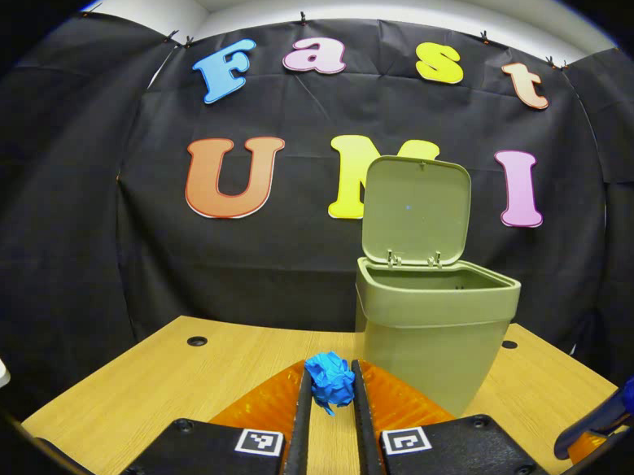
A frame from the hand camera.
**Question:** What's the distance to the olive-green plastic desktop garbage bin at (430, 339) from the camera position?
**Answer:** I'd say 8.3 inches.

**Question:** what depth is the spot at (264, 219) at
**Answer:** It's about 27.9 inches away.

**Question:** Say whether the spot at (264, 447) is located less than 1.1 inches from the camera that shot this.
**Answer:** no

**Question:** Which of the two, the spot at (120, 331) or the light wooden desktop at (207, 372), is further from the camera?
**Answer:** That would be the spot at (120, 331).

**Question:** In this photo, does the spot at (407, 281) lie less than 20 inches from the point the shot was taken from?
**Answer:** yes

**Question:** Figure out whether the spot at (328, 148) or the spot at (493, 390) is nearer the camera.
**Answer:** The spot at (493, 390) is closer to the camera.

